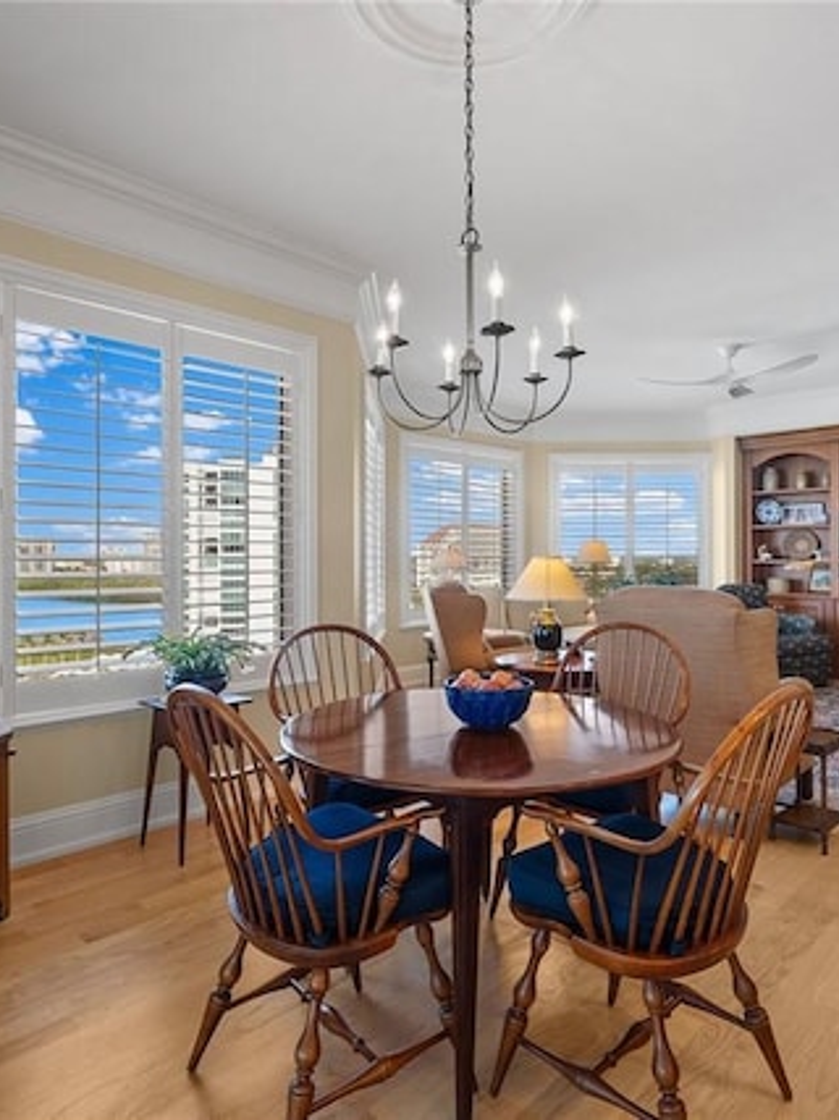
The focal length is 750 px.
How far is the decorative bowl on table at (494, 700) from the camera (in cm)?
205.7
